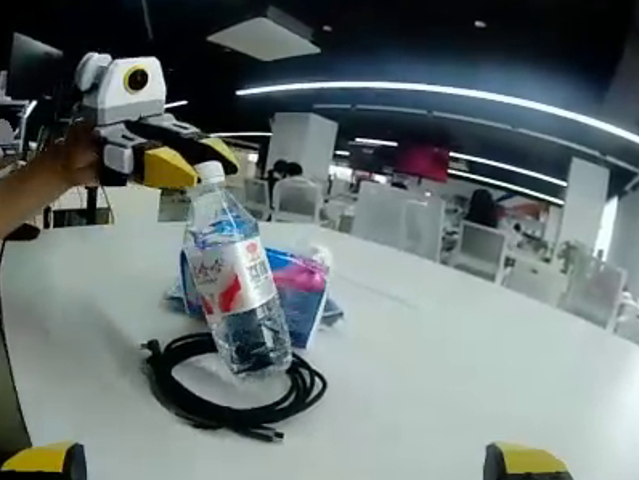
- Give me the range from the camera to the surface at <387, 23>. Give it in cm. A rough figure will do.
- roughly 254cm
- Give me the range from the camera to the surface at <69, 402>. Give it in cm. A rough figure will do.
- roughly 18cm
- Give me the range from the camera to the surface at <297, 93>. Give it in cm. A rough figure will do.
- roughly 449cm
